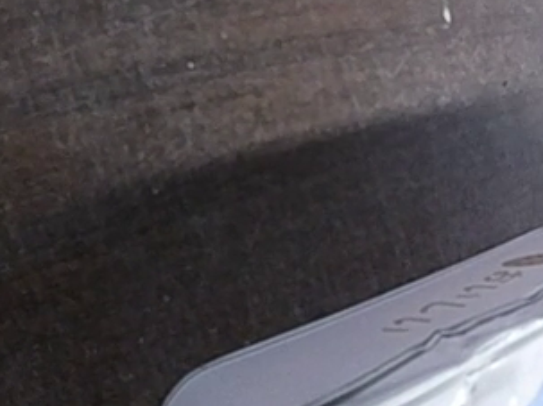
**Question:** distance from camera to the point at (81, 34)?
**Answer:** 13.0 centimetres

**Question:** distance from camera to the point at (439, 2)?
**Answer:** 19.7 centimetres

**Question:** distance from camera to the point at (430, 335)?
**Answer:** 11.5 centimetres

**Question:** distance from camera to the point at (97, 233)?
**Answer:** 12.9 centimetres

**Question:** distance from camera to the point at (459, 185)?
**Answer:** 19.3 centimetres

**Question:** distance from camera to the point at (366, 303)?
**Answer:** 16.5 centimetres

